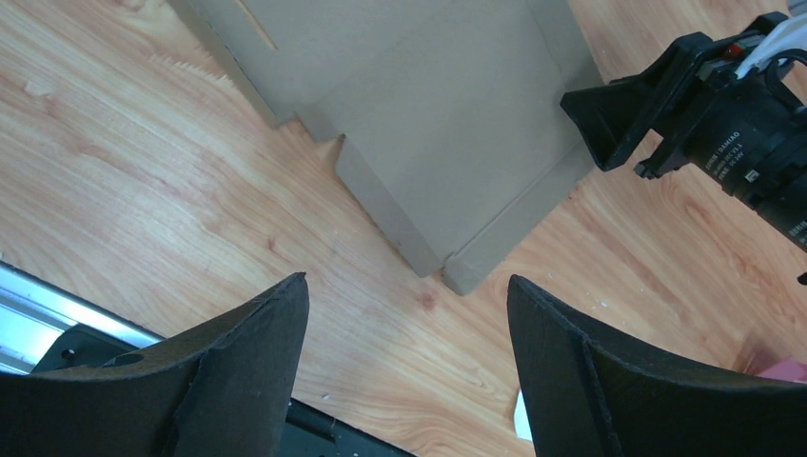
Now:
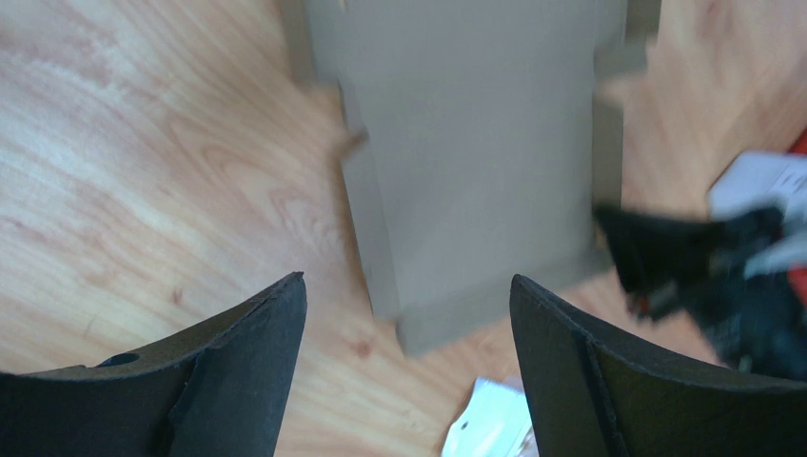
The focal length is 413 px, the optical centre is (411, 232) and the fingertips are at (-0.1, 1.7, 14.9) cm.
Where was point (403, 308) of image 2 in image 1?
[442, 260]
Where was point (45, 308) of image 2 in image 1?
[179, 249]
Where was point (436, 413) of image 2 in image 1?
[503, 374]
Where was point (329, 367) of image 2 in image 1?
[398, 317]
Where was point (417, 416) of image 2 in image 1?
[485, 375]
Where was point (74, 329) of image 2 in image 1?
[198, 268]
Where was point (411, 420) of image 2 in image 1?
[480, 379]
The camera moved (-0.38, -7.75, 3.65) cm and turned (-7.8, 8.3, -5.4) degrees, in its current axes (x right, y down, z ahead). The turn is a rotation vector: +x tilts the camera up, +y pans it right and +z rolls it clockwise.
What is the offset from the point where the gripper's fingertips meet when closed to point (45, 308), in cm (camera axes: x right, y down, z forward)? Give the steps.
In image 1: (179, 249)
Lens distortion: small
Corrected for the turn = (179, 249) rotated by (7.8, -8.3, 5.4) degrees = (93, 164)
Shift in y = 164 - 308 = -144 px
Pixels from centre = 164 - 232 = -68 px
Depth = (focal length × move down - pixels from centre × move ahead) / shift = (413 × (-7.75) - (-68) × 3.65) / (-144) = (-3200.75 - (-248.2)) / (-144) = -2952.55 / (-144) = 20.5 cm
Right of the camera ≈ -18.5 cm
Down from the camera ≈ 3.9 cm
From the fingertips = (right, down, depth) - fingertips = (-18.5, 3.9, 20.5) - (-0.1, 1.7, 14.9) = (-18.4, 2.2, 5.6) cm
Is that point where the fingertips would close? no
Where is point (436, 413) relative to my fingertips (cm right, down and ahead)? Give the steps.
In image 1: (503, 374)
Lens distortion: small
Corrected for the turn = (503, 374) rotated by (7.8, -8.3, 5.4) degrees = (429, 316)
Shift in y = 316 - 413 = -97 px
Pixels from centre = 316 - 232 = 84 px
Depth = (focal length × move down - pixels from centre × move ahead) / shift = (413 × (-7.75) - 84 × 3.65) / (-97) = (-3200.75 - 306.6) / (-97) = -3507.35 / (-97) = 36.2 cm
Right of the camera = (x - centre x) × depth / focal length = (436 - 411) × 36.2 / 413 = 2.2 cm
Down from the camera = (y - centre y) × depth / focal length = (413 - 232) × 36.2 / 413 = 15.9 cm
From the fingertips = (right, down, depth) - fingertips = (2.2, 15.9, 36.2) - (-0.1, 1.7, 14.9) = (2.3, 14.2, 21.3) cm
Is that point where the fingertips would close? no
